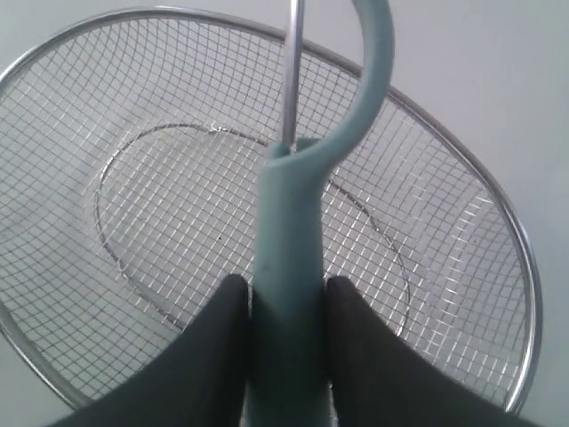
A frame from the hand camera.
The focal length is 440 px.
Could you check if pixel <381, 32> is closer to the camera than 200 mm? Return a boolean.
True
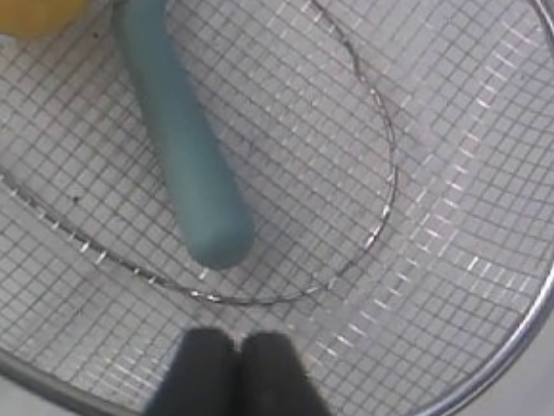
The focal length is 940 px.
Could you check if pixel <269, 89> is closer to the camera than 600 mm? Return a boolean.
True
